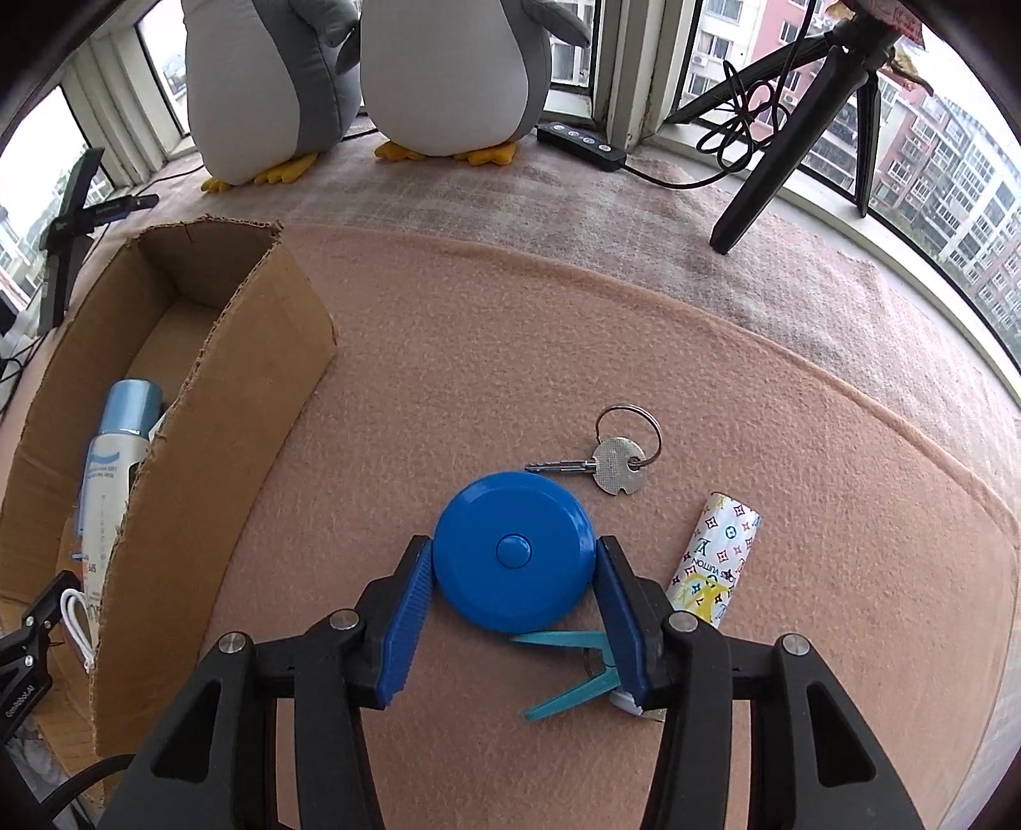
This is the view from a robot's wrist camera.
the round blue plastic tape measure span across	4.7 centimeters
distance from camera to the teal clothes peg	9.6 centimeters
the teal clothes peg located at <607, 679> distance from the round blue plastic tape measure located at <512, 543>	4.9 centimeters
